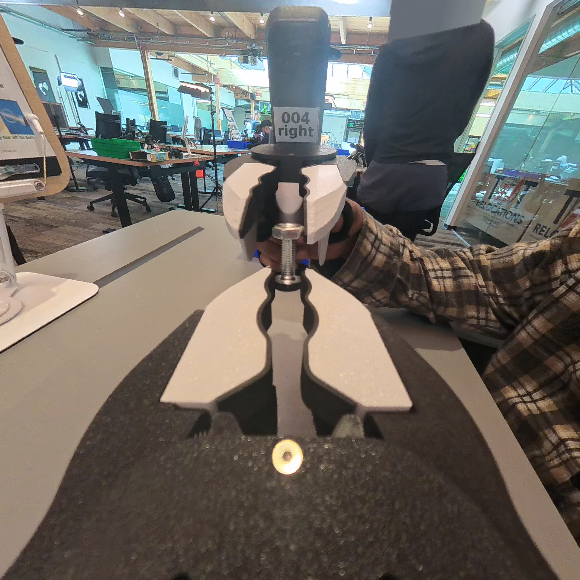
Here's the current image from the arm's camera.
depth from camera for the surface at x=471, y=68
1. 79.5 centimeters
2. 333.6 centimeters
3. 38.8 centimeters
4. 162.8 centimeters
1

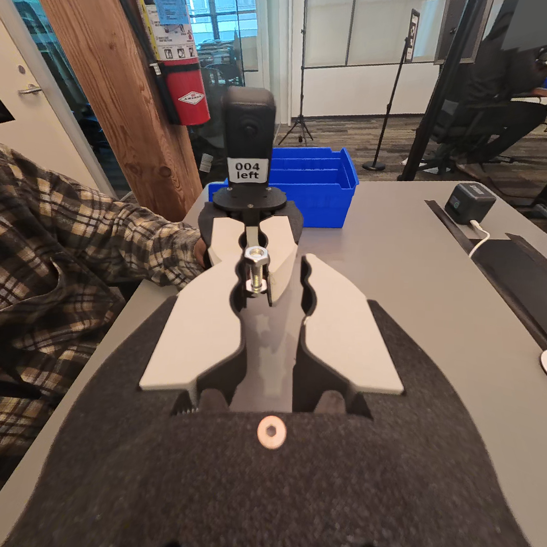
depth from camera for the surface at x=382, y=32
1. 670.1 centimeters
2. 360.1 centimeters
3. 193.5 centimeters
2

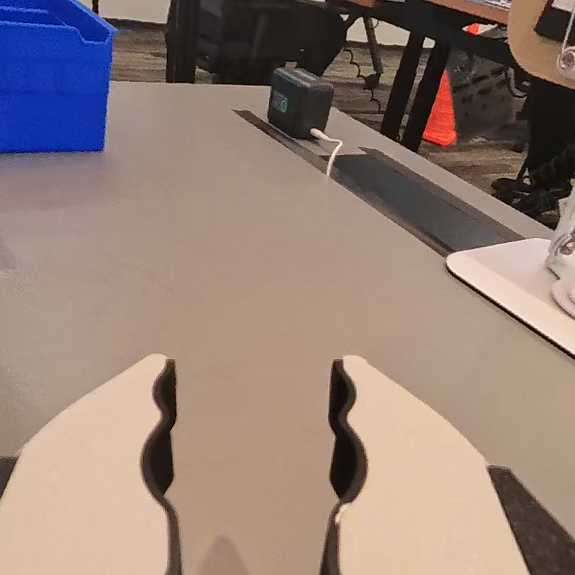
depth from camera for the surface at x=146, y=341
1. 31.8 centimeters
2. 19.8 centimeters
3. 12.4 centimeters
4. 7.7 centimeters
1

